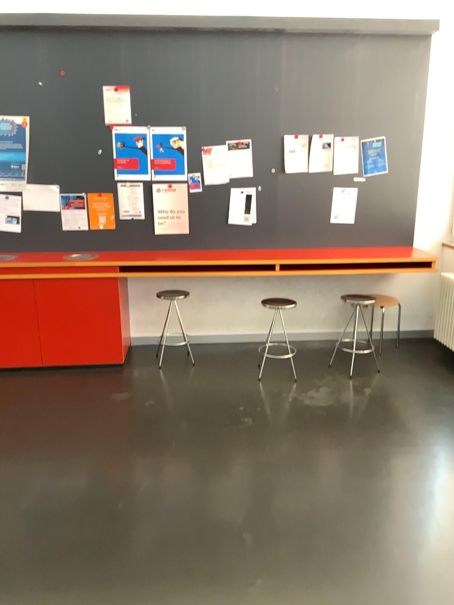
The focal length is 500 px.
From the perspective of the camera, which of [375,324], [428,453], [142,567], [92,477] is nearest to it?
[142,567]

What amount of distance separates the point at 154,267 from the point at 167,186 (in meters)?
0.75

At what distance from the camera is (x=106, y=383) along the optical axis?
3850mm

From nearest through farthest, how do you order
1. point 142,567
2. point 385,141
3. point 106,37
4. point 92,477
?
1. point 142,567
2. point 92,477
3. point 106,37
4. point 385,141

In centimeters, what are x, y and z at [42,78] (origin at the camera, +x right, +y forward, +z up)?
(-146, 400, 173)

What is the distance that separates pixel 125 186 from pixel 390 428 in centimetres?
280

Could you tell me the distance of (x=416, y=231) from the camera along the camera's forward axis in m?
4.54

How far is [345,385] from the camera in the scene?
381 centimetres

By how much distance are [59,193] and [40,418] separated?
6.28ft

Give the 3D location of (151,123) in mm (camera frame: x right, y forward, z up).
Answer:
(-616, 4148, 1427)

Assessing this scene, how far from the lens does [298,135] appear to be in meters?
4.25

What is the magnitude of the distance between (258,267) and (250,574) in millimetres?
2561

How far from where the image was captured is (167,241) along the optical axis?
4363 mm

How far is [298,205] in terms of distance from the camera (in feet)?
14.4

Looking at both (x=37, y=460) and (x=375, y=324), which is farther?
(x=375, y=324)

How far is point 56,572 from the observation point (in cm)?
204

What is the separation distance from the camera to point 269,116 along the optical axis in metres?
4.20

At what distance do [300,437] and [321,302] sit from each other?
1925mm

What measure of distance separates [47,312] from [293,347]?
2156mm

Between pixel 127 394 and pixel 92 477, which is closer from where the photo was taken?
pixel 92 477

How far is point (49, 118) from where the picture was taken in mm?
4078

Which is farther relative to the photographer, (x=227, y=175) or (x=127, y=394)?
(x=227, y=175)

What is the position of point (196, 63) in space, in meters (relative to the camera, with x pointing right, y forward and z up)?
(-0.24, 4.06, 1.87)
